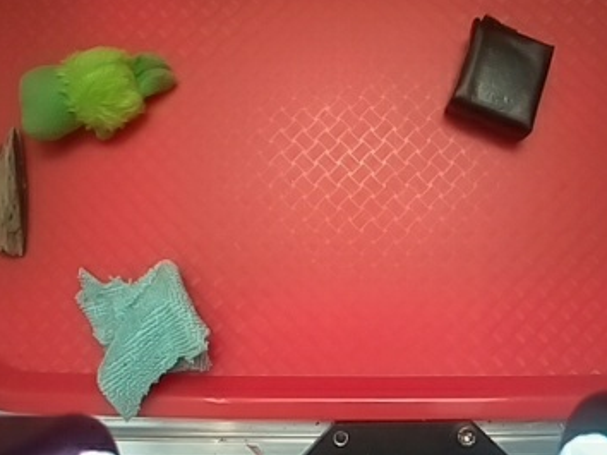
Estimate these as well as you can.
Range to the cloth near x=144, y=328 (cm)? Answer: 29.2
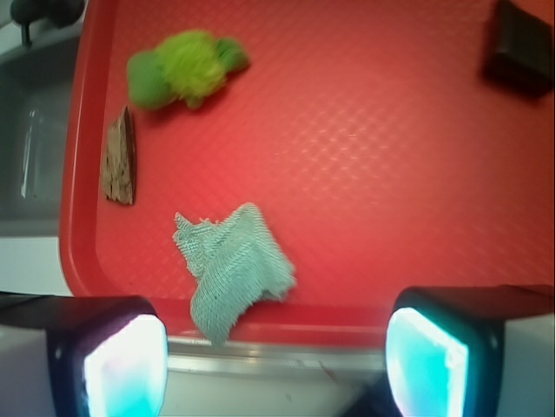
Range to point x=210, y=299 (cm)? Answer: 17.5
